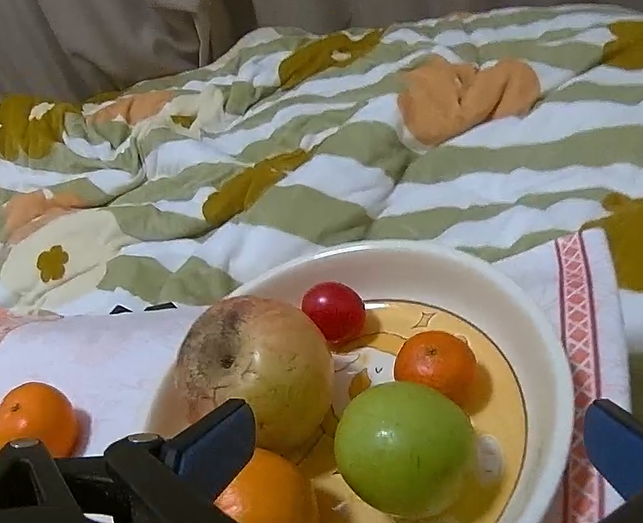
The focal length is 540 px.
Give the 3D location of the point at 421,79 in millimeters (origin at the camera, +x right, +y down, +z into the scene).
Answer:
(148, -283, 805)

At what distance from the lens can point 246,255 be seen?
641 millimetres

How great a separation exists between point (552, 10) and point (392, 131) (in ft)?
1.869

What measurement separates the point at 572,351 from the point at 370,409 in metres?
0.109

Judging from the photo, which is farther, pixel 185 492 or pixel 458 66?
pixel 458 66

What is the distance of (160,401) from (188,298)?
0.362m

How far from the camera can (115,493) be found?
3.30 inches

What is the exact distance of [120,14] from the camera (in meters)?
1.306

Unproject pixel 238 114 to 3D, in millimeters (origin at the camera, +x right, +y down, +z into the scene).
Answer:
(-177, -301, 1095)

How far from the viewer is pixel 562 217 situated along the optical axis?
48.4 cm

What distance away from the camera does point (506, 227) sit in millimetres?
514

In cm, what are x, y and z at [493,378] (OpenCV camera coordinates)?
(7.7, 5.3, 23.6)

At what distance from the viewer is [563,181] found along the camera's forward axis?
1.950 ft

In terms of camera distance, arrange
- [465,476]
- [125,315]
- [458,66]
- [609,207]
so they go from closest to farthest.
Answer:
[465,476] < [125,315] < [609,207] < [458,66]

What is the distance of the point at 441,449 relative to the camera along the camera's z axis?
0.180 m

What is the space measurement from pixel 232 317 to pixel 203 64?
1334 mm

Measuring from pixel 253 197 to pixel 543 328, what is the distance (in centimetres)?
59.5

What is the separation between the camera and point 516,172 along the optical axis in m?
0.651

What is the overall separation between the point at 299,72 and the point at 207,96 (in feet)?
0.662

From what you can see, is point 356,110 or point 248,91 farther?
point 248,91

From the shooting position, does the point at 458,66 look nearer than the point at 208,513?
No

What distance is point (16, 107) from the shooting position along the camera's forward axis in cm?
118.2

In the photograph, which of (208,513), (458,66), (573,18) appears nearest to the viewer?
(208,513)
